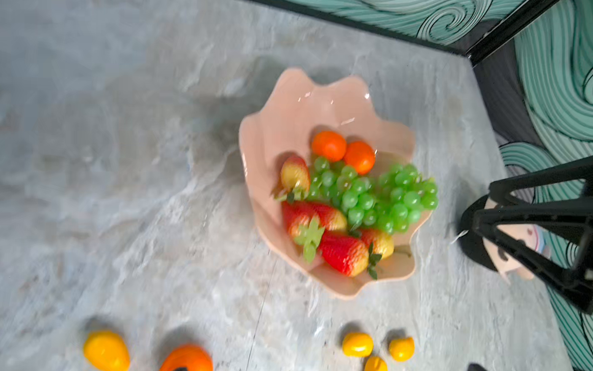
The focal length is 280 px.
Tell me the depth offset from the spot at pixel 169,362 to the spot at pixel 284,357. -> 5.4 cm.
In terms of distance from the camera, does the spot at pixel 457,128 exceed the spot at pixel 419,212? -> Yes.
please estimate depth for the spot at pixel 253,140 -> 29.6 cm.
How far are the spot at pixel 84,167 and the spot at pixel 475,128 from each other? -> 64.5 cm.
Estimate the camera's range to the spot at pixel 475,128. -> 57.2 cm.
What's the distance from my viewpoint to the spot at pixel 84,167? -> 28.2 cm.
